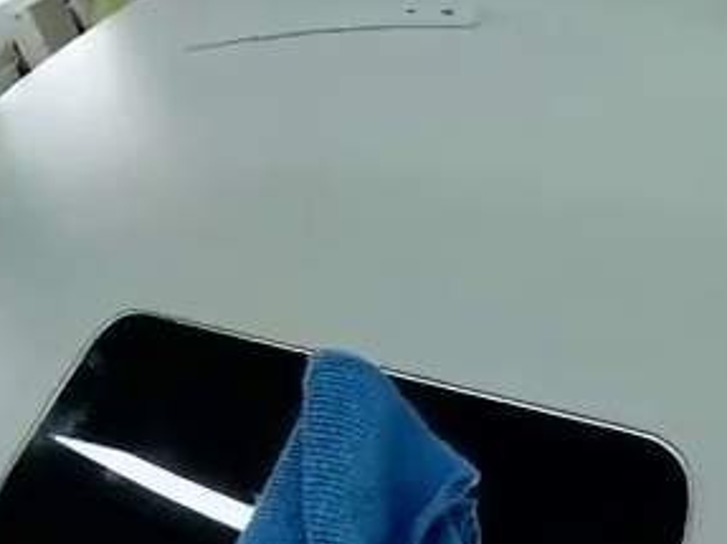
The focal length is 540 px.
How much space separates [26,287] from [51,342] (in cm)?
6.5

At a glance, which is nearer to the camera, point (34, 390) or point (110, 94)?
point (34, 390)

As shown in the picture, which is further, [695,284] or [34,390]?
[34,390]

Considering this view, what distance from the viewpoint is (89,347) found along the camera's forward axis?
0.21 m

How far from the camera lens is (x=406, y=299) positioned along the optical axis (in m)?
0.20

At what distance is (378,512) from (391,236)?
5.40 inches

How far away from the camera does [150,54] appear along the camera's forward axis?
20.99 inches

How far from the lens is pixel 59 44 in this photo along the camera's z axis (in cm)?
390.2

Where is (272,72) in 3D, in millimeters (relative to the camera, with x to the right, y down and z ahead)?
(-67, -158, 391)

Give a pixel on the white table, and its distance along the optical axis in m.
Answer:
(553, 158), 0.245 m

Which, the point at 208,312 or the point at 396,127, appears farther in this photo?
the point at 396,127

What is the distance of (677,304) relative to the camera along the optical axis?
0.568 feet

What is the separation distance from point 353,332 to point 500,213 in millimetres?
84

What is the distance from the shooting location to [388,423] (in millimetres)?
118

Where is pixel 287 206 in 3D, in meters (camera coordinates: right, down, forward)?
(-0.036, -0.032, 0.256)

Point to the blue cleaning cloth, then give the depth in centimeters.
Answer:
[350,499], 10.4 centimeters

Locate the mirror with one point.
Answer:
(148,487)

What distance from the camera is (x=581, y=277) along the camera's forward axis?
0.624 feet

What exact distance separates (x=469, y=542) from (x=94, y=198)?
0.30 m

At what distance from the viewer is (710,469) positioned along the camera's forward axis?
0.13 m
